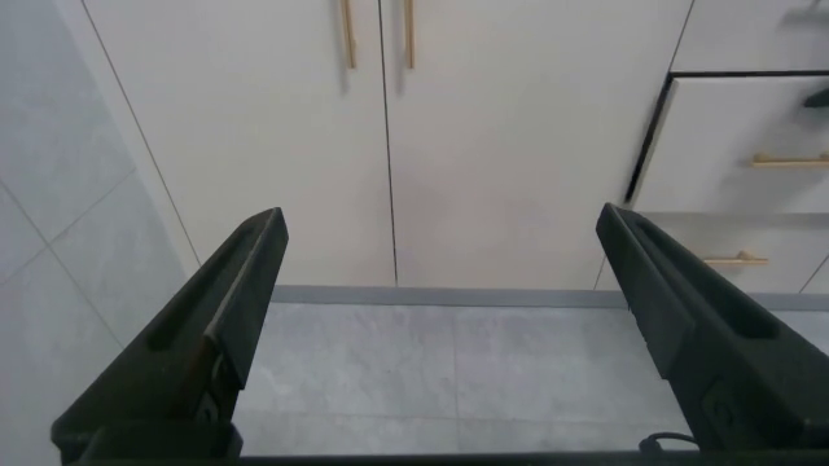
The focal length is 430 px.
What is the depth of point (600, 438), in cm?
76.7
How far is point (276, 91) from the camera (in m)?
0.64
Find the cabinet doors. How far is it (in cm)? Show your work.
Location: (517, 143)
Opposite edges: (390, 144), (639, 144)
Size in pixels = 639 - 390 = 249 px
True size: about 39.8 cm
Distance from the camera = focal length * true size / size in pixels = 430 * 39.8 / 249 = 68.7 cm
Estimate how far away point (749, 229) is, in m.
0.79
